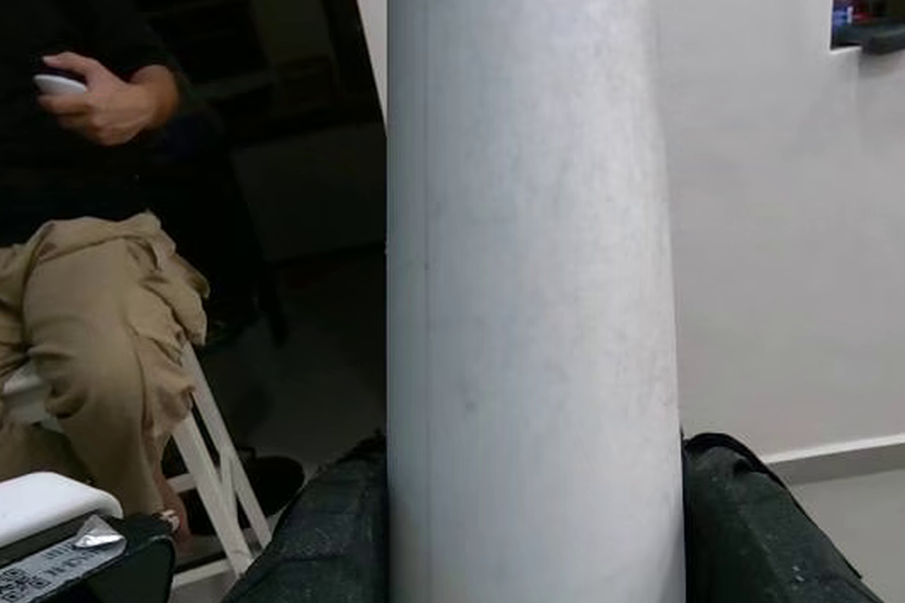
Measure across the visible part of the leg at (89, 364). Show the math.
Physical size ≈ 18.3 cm
Edges: (38, 364), (180, 364)
Size in pixels = 180 - 38 = 142 px
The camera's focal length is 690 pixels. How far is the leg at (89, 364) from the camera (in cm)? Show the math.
Distance = focal length × physical size / size in pixels = 690 × 18.3 / 142 = 88.9 cm
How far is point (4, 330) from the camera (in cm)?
99.9
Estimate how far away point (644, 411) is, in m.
0.077
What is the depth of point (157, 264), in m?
1.037
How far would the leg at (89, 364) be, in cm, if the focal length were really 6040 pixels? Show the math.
Distance = focal length × physical size / size in pixels = 6040 × 18.3 / 142 = 778.4 cm
